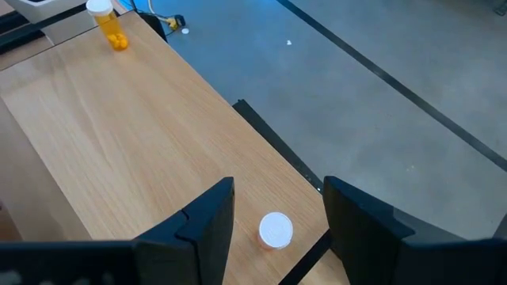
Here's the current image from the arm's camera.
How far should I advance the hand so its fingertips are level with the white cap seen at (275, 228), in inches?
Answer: Approximately 2.6 in.
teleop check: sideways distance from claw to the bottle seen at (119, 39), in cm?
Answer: Left 18.8 cm.
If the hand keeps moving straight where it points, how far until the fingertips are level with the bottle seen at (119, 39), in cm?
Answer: Approximately 25.1 cm.
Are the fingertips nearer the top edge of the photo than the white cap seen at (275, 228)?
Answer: Yes.
